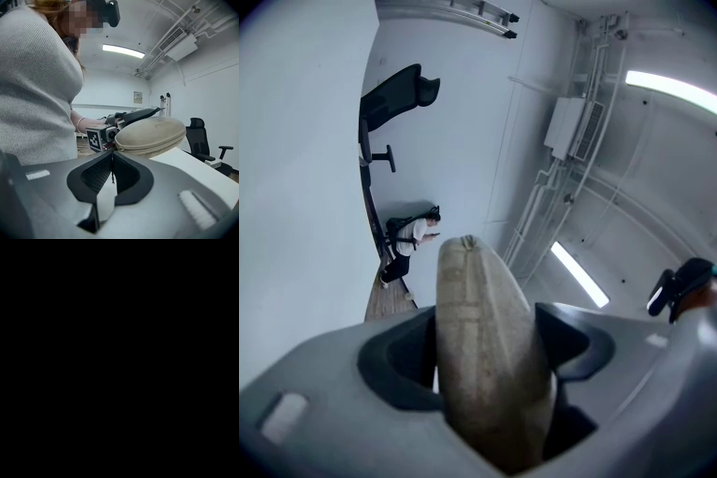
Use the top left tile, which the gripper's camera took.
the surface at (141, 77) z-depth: 3.0 metres
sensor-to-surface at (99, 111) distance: 2.7 metres
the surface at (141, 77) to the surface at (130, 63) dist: 1.0 metres
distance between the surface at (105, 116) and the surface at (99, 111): 0.3 metres
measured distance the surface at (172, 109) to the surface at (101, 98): 2.6 metres
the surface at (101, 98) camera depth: 2.7 metres
